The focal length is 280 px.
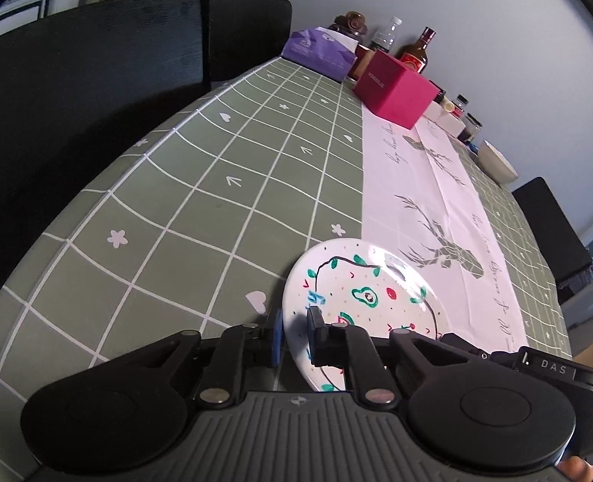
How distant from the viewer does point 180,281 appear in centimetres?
15.9

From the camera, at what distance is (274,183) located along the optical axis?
247 millimetres

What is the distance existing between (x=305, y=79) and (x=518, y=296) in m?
0.535

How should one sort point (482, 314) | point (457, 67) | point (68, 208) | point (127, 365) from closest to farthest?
point (127, 365) < point (68, 208) < point (482, 314) < point (457, 67)

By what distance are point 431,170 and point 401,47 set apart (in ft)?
1.656

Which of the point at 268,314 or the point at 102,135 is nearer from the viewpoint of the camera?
the point at 268,314

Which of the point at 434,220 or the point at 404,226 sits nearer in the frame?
the point at 404,226

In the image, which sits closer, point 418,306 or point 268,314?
point 268,314

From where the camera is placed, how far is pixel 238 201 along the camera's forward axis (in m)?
0.218

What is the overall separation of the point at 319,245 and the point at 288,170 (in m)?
0.100

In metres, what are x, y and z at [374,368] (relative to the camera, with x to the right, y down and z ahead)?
(0.022, 0.036, 0.072)

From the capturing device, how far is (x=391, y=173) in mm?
362

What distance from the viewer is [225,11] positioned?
0.333 meters

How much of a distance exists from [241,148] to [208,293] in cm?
15.7

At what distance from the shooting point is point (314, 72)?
21.18 inches

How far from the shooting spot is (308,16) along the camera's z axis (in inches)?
25.87

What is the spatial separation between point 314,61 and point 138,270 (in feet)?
1.852

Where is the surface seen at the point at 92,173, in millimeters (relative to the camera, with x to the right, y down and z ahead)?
(-177, -59, 192)

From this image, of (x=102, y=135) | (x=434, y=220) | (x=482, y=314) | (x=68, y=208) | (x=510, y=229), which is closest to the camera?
(x=68, y=208)

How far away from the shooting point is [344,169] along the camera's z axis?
0.313 meters

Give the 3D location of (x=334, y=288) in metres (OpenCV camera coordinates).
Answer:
(0.026, 0.032, 0.191)

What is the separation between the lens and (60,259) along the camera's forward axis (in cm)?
12.6

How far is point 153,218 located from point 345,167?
22.1 cm
